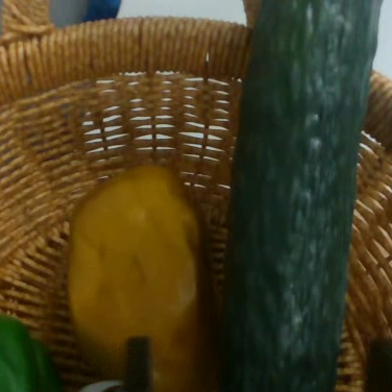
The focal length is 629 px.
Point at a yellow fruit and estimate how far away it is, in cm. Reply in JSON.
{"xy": [134, 275], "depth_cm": 21.9}
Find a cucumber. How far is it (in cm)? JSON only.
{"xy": [295, 239], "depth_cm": 17.9}
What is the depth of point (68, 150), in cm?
27.2
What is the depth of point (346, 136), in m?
0.18
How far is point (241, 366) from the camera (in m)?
0.18
